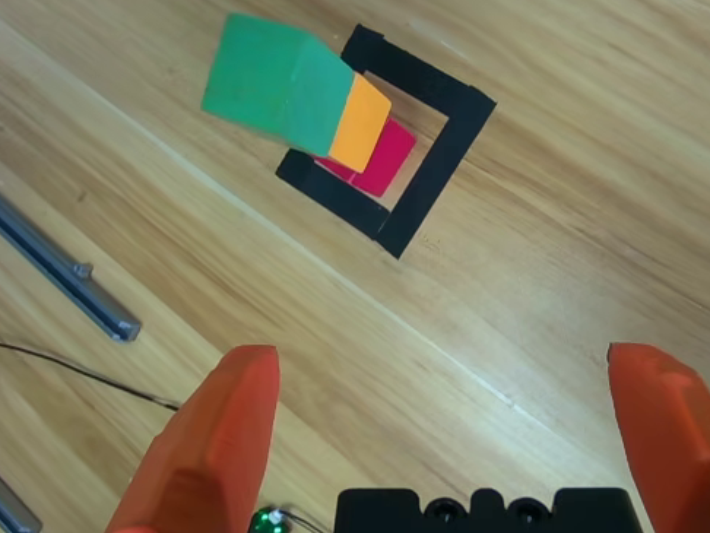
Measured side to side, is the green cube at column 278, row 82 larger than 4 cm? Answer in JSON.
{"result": true}
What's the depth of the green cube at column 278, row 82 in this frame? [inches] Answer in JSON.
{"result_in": 8.7}
